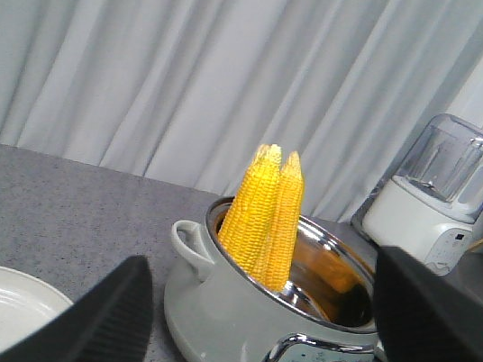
The gripper is lined up with the pot at (296,345) once it moves 3.6 cm to the right and 22.4 cm down.
The forward distance from the fingertips along the gripper's pointing direction to the corn at (245,230) is 31.3 cm.
The horizontal offset in the image from the tool tip to the corn at (245,230) is 1.1 cm to the left.
